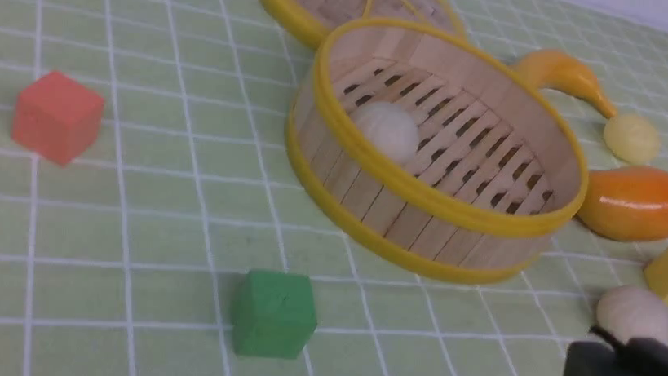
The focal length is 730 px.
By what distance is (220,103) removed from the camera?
0.541m

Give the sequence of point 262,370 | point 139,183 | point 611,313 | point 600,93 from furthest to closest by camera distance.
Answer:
1. point 600,93
2. point 611,313
3. point 139,183
4. point 262,370

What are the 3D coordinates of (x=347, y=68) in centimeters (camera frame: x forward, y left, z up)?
(58.1, -1.1, 9.4)

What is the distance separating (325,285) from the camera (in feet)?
1.496

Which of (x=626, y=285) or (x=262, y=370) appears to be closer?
(x=262, y=370)

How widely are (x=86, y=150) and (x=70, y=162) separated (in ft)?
0.050

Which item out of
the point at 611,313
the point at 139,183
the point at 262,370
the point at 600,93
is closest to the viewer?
the point at 262,370

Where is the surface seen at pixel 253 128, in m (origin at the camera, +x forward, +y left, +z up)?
(0.536, 0.059, 0.043)

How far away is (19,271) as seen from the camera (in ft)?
1.234

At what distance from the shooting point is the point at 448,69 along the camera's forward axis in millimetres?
623

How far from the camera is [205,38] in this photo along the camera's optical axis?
59.2 centimetres

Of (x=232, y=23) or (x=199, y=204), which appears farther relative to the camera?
(x=232, y=23)

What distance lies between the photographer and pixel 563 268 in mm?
572

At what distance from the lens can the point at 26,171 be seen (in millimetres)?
424

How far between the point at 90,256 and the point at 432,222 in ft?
0.679

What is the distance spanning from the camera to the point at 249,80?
1.892 feet

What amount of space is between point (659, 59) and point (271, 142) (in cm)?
67.7

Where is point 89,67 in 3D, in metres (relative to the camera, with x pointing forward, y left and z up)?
(0.509, 0.168, 0.083)

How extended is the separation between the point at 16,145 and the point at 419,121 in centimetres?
29.2

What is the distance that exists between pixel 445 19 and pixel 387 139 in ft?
1.004

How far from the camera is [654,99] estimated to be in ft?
2.915

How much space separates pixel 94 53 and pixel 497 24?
1.630 ft

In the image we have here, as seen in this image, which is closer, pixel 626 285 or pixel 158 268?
pixel 158 268
